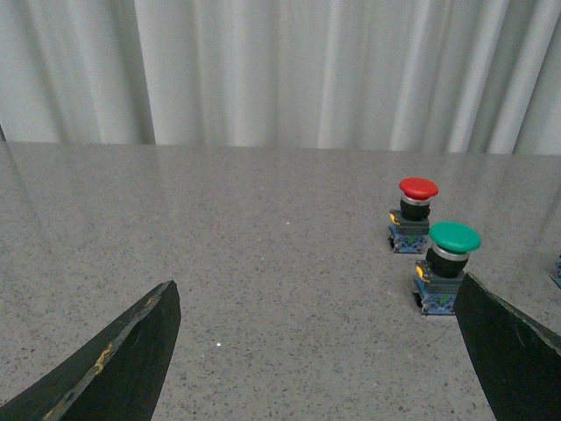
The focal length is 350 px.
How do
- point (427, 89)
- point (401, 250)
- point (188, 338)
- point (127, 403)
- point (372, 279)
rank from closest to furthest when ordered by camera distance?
1. point (127, 403)
2. point (188, 338)
3. point (372, 279)
4. point (401, 250)
5. point (427, 89)

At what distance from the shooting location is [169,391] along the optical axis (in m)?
0.24

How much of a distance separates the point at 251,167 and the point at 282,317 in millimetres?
346

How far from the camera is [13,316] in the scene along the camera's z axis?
0.29 metres

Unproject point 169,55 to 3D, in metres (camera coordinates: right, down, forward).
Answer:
(-0.193, -0.279, 0.607)

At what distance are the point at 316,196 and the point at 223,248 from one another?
17.5cm

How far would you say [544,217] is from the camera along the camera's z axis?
0.46 meters

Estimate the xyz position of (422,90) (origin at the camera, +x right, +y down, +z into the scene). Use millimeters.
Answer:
(256, -225, 628)

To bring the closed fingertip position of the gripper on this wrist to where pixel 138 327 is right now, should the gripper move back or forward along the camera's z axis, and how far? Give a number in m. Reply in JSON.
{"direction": "back", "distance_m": 0.025}

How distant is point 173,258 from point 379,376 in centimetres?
23.0

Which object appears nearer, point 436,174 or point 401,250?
point 401,250

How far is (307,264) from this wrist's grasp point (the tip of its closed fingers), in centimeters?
26.2

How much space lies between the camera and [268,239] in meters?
0.40

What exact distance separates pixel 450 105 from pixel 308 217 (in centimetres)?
41.4

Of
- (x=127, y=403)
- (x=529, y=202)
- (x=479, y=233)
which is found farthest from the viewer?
(x=529, y=202)

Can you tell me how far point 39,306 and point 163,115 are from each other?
1.452 feet

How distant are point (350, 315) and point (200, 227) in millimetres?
211

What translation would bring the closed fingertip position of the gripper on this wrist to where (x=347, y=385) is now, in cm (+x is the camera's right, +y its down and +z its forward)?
(3.7, 10.0, 14.1)

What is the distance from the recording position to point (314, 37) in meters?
0.59

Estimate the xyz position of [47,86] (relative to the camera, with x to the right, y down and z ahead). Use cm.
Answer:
(-43.1, -24.0, 64.3)

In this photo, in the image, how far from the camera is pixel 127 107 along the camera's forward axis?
2.175 feet

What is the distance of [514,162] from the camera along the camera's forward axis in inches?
25.03

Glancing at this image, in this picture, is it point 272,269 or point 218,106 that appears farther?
point 218,106

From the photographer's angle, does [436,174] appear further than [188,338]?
Yes

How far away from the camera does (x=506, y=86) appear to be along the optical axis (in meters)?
0.64

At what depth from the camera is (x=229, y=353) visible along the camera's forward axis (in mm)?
265

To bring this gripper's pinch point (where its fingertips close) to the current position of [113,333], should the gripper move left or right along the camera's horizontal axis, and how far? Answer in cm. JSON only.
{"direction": "left", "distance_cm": 4.6}
